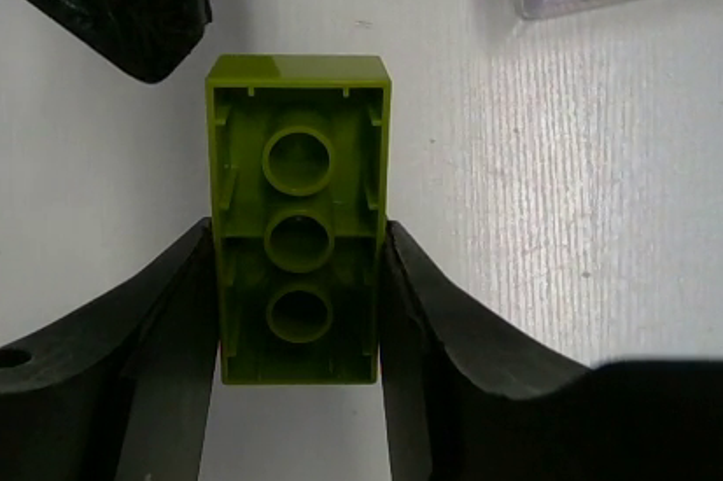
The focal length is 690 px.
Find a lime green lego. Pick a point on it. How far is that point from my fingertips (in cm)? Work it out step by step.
Where the fingertips would meet: at (302, 237), depth ≈ 14.9 cm
Lime green lego: at (298, 125), depth ≈ 12.2 cm
Ahead = object depth − fingertip depth = 12.2 − 14.9 = -2.7 cm
Right of the fingertips ≈ 0.0 cm
Down from the fingertips ≈ -2.3 cm
Total distance = √(ahead² + right² + down²) = √((-2.7)² + 0.0² + (-2.3)²) = 3.5 cm
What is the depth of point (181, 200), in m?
0.299
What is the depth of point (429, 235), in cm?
28.5
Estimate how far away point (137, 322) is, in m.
0.089
